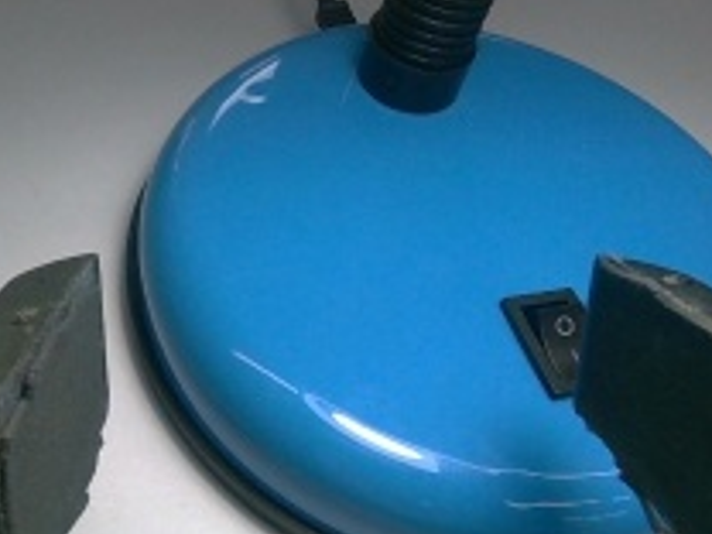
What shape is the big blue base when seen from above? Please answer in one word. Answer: Round
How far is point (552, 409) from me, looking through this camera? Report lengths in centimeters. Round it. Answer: 13
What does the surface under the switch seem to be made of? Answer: It looks like glossy painted metal or plastic.
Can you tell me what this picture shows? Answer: It shows a shiny blue base with a black ribbed neck and a black rocker switch, sitting on a pale surface between two dark gripper fingers.
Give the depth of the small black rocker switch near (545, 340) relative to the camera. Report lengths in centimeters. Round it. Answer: 14
